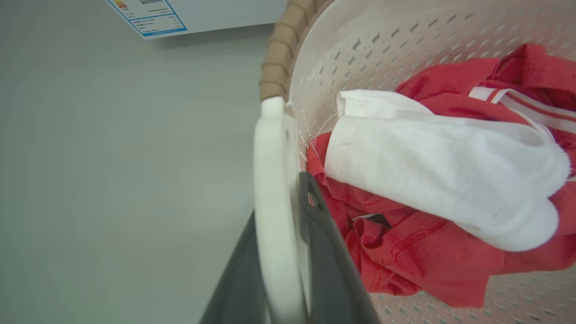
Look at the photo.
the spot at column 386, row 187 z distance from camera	129mm
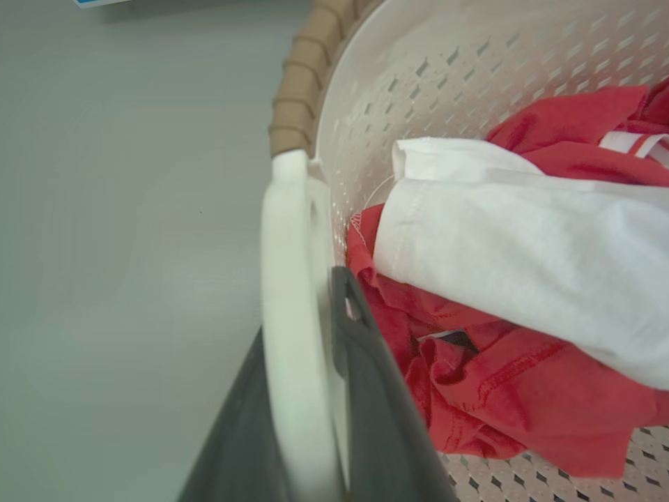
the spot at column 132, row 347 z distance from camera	343mm
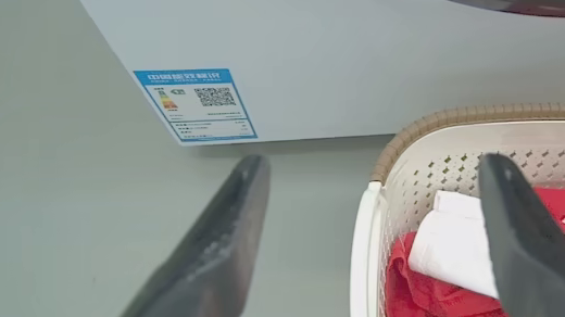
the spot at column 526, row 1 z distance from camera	282mm
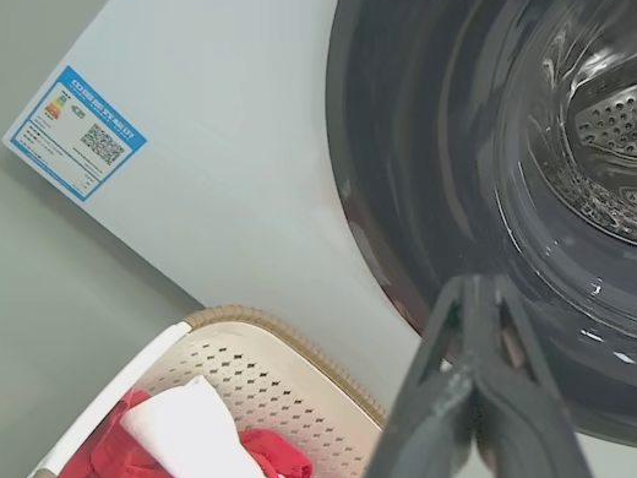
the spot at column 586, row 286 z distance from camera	432mm
